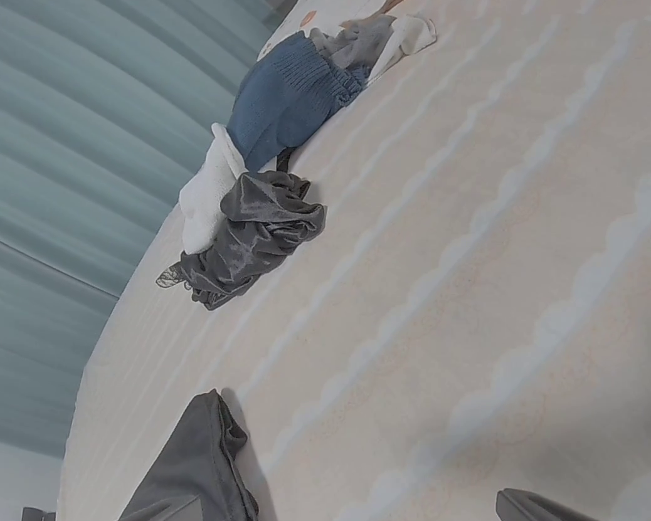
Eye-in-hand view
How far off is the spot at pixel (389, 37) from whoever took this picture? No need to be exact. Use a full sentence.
Seen from the camera, the spot at pixel (389, 37) lies at a depth of 16 in.

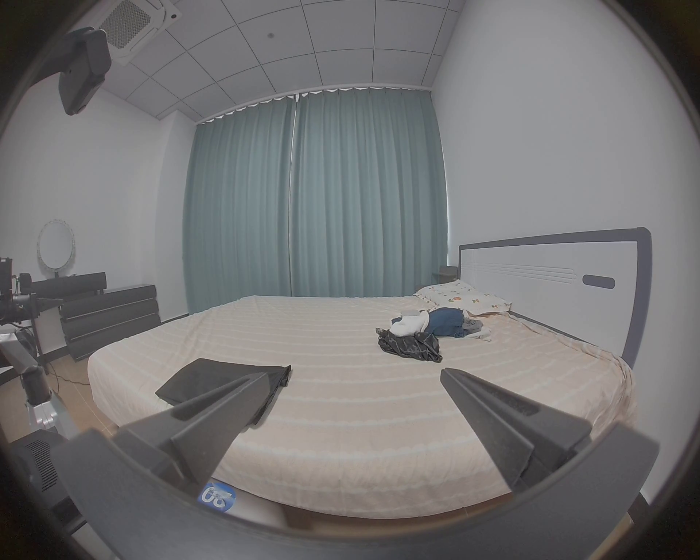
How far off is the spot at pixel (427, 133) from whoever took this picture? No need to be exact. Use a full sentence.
Seen from the camera, the spot at pixel (427, 133) lies at a depth of 68 in.

